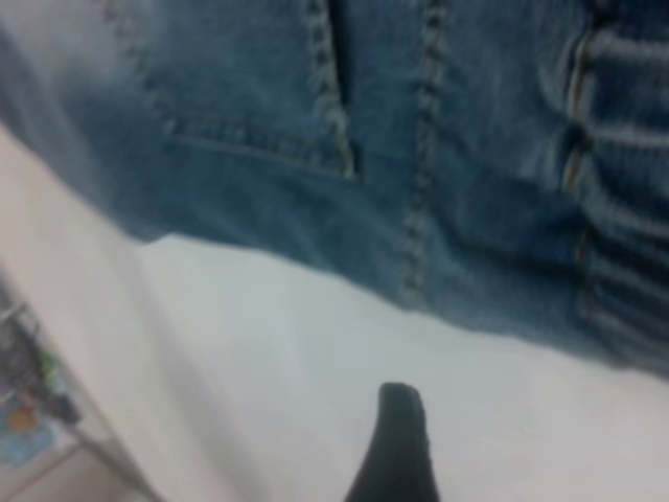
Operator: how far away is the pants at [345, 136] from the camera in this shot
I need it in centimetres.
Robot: 20.8 centimetres
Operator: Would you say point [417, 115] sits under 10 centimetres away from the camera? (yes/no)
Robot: No
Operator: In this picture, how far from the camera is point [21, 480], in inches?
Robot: 120.7 inches
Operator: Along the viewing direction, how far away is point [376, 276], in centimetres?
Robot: 22.2 centimetres
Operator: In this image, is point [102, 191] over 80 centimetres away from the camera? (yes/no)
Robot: No
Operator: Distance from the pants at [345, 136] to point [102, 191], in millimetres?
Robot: 189 millimetres
